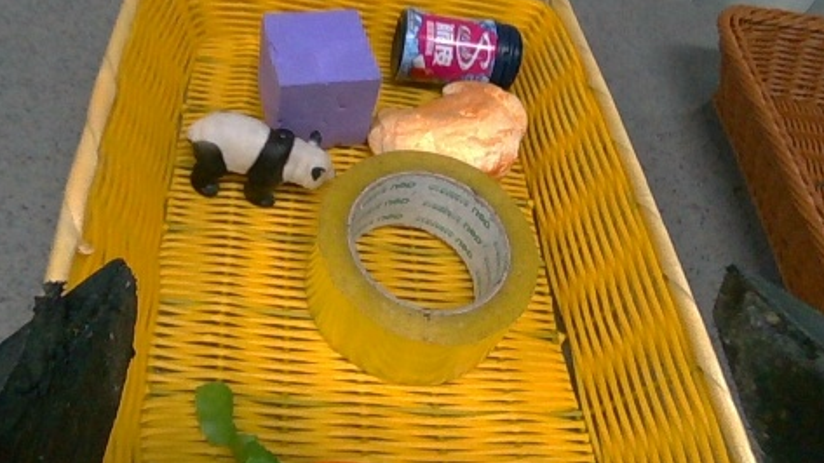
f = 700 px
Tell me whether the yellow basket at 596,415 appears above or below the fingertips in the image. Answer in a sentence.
In the image, the yellow basket at 596,415 is below the fingertips.

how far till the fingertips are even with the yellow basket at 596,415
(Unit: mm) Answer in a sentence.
The approach-axis offset between the TCP and the yellow basket at 596,415 is 152 mm.

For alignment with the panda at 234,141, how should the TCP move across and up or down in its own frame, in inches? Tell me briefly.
Go 2.8 in to the left and 4.2 in down.

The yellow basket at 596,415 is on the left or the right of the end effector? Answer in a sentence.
To center on the yellow basket at 596,415, the arm must translate right.

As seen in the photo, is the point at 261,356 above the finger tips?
No.

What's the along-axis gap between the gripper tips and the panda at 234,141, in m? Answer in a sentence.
The approach-axis offset between the TCP and the panda at 234,141 is 0.240 m.

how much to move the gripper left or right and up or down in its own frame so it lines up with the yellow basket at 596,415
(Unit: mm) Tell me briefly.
You'd move 109 mm to the right and 211 mm down.

